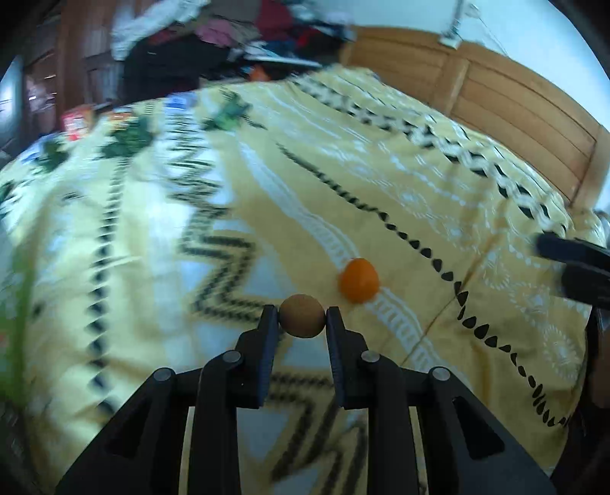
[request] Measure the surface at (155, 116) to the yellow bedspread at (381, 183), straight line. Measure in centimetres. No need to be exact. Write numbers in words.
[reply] Seventy-three centimetres
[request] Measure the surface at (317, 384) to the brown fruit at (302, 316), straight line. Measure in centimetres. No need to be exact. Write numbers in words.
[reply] Six centimetres
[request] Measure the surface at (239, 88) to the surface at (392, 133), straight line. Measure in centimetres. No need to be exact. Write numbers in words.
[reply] Seventy-five centimetres
